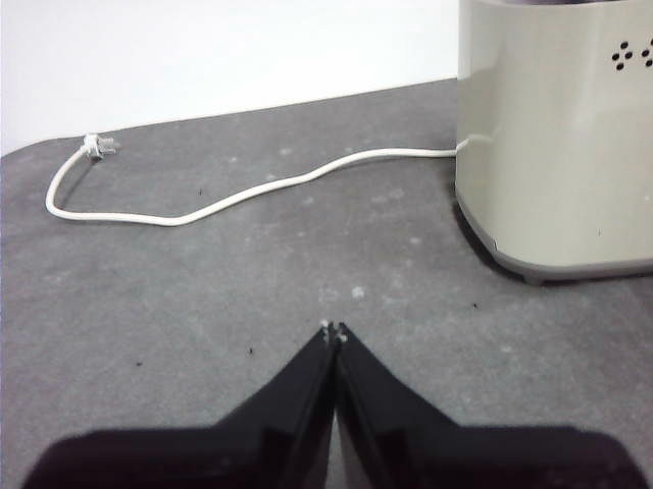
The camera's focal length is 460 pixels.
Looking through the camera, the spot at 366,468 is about 0.081 m away.
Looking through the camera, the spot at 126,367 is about 0.305 m away.
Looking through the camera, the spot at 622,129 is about 0.231 m away.
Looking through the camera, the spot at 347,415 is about 0.100 m away.
